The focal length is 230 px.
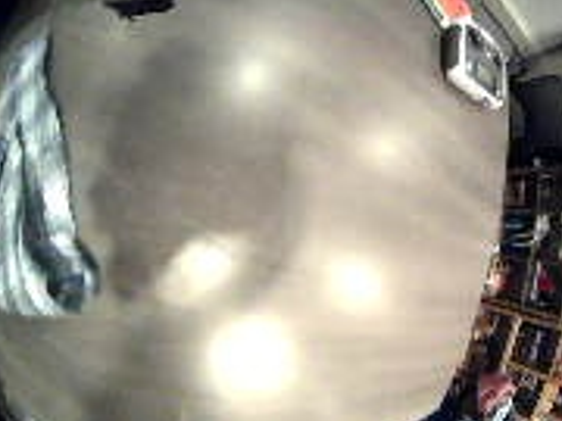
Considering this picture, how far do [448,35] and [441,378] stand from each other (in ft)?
2.264

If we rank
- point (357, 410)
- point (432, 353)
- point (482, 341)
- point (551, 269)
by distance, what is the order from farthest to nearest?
point (482, 341)
point (551, 269)
point (432, 353)
point (357, 410)

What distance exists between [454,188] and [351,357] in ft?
1.055

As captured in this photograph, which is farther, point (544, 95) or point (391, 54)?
point (544, 95)

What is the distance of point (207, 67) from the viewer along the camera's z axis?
240 mm

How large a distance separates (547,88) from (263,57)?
1421 millimetres

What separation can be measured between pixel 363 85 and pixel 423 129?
0.119 metres

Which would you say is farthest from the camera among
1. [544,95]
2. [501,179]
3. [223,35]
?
[544,95]

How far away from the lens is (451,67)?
0.944ft

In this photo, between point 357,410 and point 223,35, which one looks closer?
point 223,35

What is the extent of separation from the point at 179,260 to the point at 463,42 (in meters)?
0.522

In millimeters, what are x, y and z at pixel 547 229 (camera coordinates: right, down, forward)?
(1857, 123, 927)

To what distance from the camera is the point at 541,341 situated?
2.750ft

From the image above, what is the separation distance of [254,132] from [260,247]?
12.0cm

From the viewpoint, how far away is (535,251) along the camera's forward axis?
96.8 cm

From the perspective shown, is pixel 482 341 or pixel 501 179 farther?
pixel 482 341

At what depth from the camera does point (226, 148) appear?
24.8 centimetres

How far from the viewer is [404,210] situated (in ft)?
0.972

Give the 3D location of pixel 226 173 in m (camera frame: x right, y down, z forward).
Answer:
(-0.056, -0.037, 0.248)

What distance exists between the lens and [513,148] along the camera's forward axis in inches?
47.76

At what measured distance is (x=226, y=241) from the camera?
24.9 cm

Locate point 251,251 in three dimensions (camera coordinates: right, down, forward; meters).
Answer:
(-0.032, 0.042, 0.254)

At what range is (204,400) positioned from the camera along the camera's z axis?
239 millimetres
